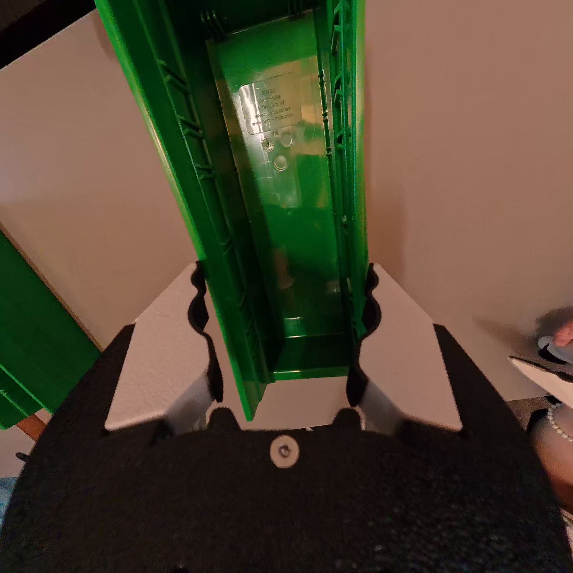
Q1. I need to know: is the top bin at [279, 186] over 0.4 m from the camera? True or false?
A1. False.

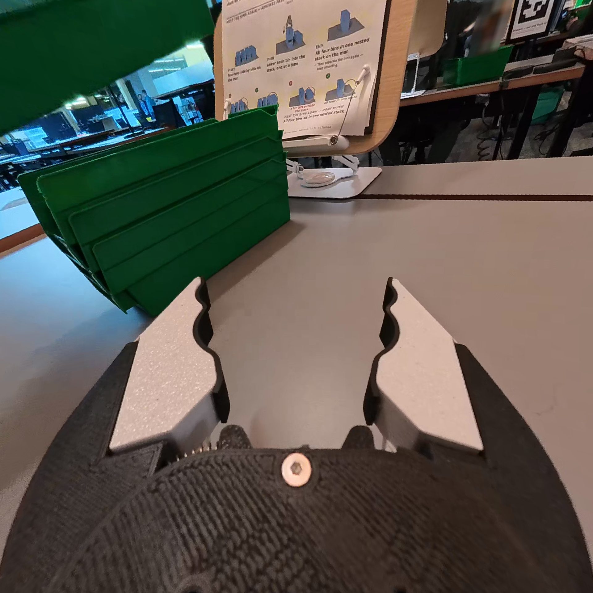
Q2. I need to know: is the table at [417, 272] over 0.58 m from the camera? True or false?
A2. False.

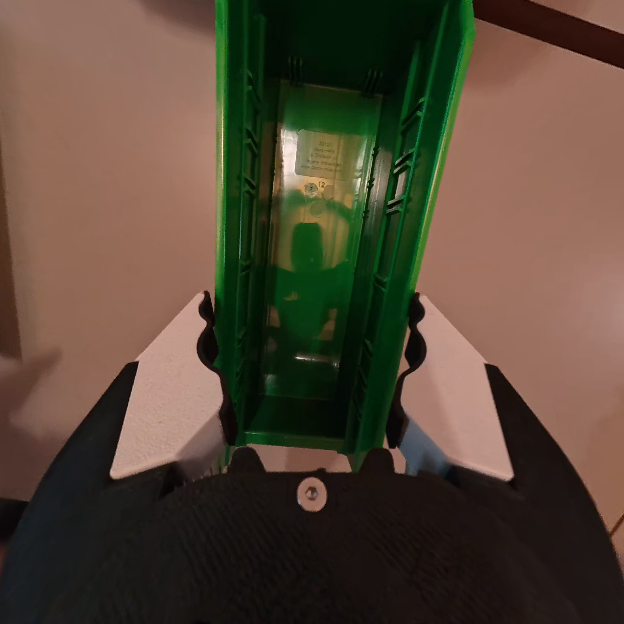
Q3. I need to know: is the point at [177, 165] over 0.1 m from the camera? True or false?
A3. True.

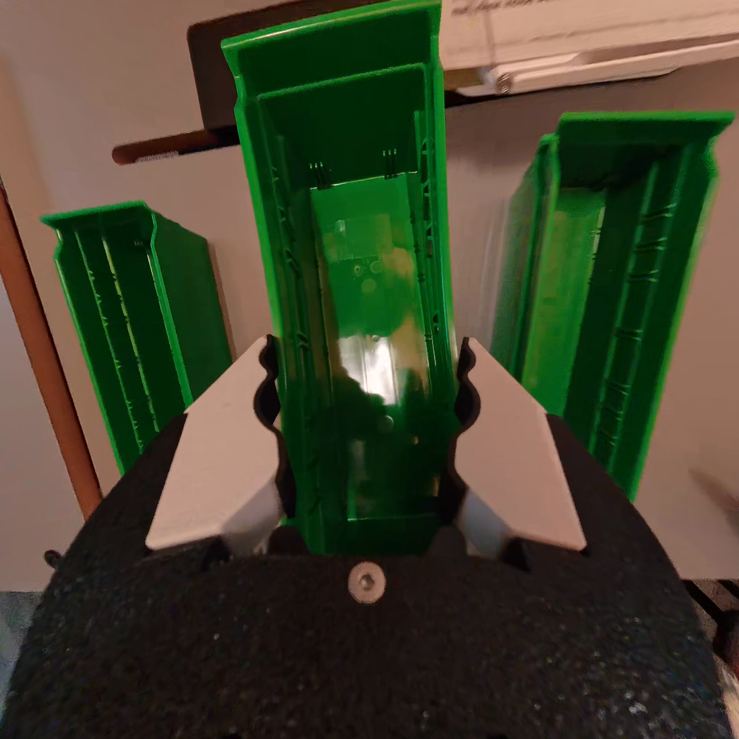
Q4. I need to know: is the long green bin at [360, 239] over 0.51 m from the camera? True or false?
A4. False.

